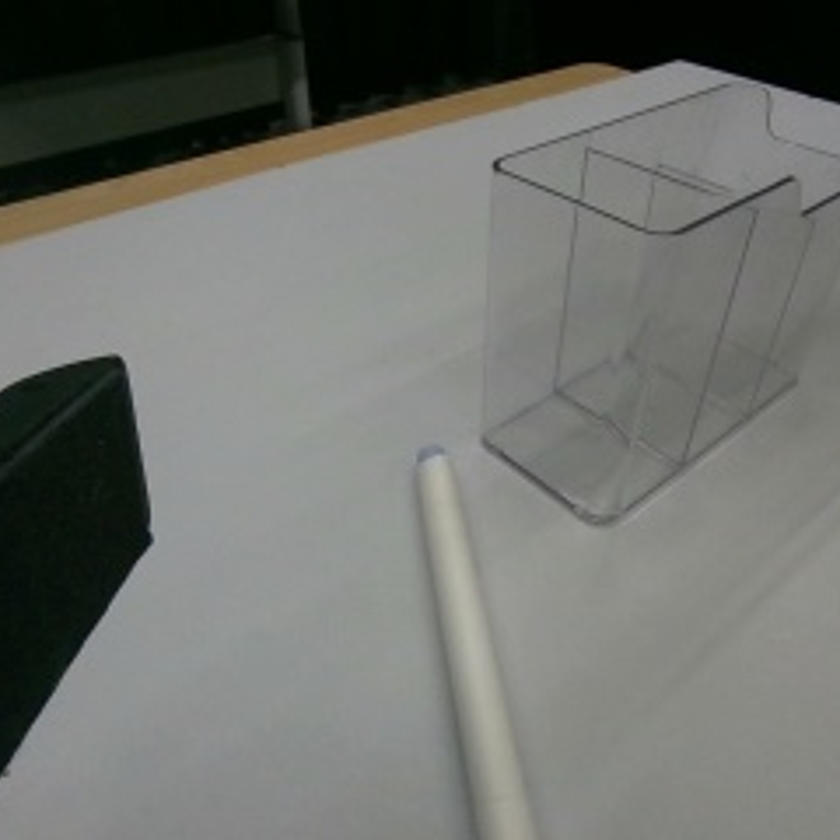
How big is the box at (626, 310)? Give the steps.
Physical size ≈ 16.0 cm
Opposite edges: (549, 493), (724, 84)
Apparent size = sqrt((724 - 549)^2 + (493 - 84)^2) = 445 px
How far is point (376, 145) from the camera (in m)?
0.512
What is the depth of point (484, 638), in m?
0.200
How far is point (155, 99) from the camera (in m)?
1.690
